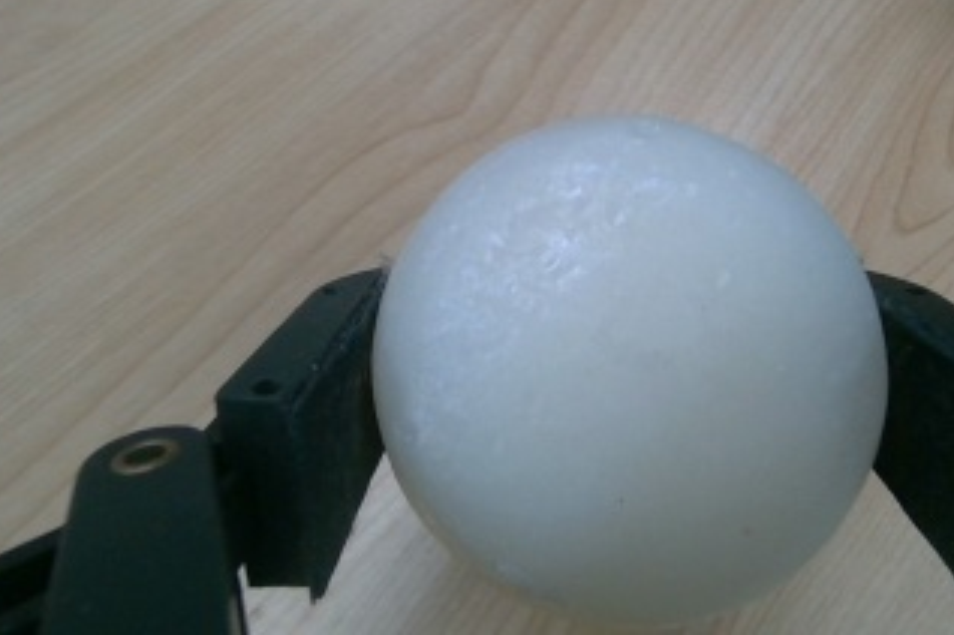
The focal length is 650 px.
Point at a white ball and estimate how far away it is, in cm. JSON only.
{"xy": [630, 356], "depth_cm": 6.8}
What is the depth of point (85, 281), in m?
0.171
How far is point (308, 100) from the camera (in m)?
0.189
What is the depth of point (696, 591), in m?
0.069
